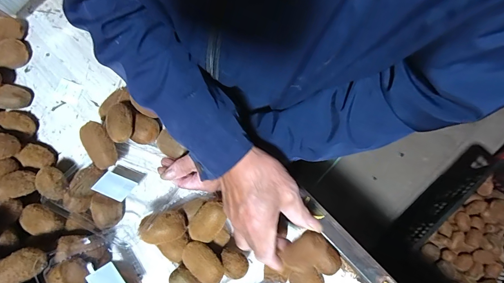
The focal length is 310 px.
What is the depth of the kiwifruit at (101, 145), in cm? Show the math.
Edge pixels: (86, 123), (112, 166)
True size ~ 7.6 cm
Size in the image = sqrt((112 - 86)**2 + (166 - 123)**2) = 50 px
Depth = focal length * true size / size in the image = 310 * 7.6 / 50 = 47.1 cm
